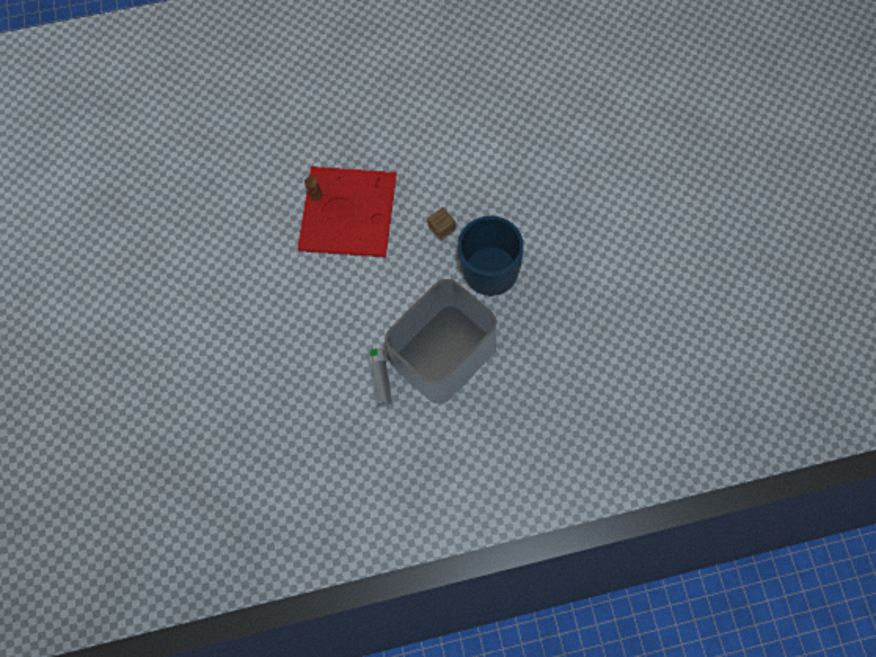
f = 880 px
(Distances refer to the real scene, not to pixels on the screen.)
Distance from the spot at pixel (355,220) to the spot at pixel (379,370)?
8.5 inches.
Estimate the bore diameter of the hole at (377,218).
0.7 inches.
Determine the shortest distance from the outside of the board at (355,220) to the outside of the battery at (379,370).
5.2 inches.
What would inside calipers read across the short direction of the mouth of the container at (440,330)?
3.3 inches.
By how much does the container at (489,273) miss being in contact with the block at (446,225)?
1.4 inches.
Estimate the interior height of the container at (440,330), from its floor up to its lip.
3.1 inches.
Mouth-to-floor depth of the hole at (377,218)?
0.2 inches.
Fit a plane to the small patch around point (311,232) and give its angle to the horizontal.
0 deg.
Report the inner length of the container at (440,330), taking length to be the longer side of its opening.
4.3 inches.
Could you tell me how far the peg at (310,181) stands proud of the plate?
1.4 inches.
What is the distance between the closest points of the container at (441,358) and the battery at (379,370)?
0.3 inches.
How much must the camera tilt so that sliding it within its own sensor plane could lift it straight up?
69 deg.
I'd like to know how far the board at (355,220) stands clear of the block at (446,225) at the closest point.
2.0 inches.
